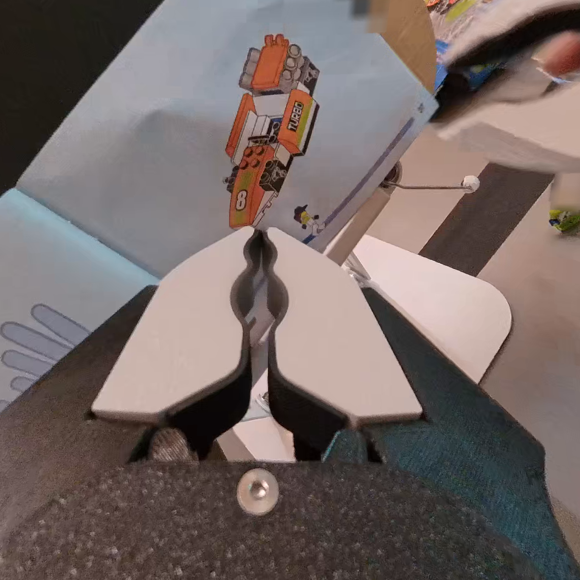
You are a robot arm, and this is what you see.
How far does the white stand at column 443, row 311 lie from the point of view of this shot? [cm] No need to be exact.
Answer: 28cm
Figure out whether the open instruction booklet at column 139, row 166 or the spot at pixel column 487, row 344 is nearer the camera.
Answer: the open instruction booklet at column 139, row 166
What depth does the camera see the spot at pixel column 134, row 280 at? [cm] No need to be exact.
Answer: 12cm
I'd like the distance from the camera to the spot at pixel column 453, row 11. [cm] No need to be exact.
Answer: 30cm
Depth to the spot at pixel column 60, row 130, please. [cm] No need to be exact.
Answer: 10cm
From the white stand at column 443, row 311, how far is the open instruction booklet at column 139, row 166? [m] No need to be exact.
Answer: 0.25m
